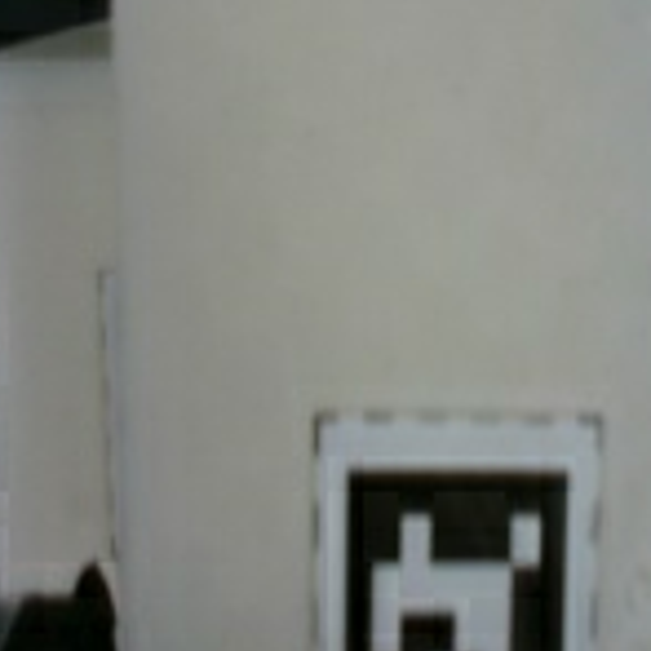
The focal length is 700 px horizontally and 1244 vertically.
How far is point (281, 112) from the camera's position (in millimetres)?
63

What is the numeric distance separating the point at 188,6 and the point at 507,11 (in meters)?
0.03

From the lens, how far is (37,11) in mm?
228

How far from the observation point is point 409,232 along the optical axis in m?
0.07

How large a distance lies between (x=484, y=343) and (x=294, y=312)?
0.02 metres

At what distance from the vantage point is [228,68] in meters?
0.06

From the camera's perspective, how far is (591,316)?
0.07m

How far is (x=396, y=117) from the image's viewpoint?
63mm

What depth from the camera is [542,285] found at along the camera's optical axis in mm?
71

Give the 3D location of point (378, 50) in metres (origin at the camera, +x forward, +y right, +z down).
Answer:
(0.062, 0.005, -0.014)

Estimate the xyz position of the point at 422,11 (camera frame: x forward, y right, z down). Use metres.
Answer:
(0.061, 0.009, -0.016)

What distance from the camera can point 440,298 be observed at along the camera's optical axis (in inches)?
2.74

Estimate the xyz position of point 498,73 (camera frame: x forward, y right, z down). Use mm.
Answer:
(62, 16, -13)

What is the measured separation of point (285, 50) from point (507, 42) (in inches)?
0.78

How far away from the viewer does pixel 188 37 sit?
62mm
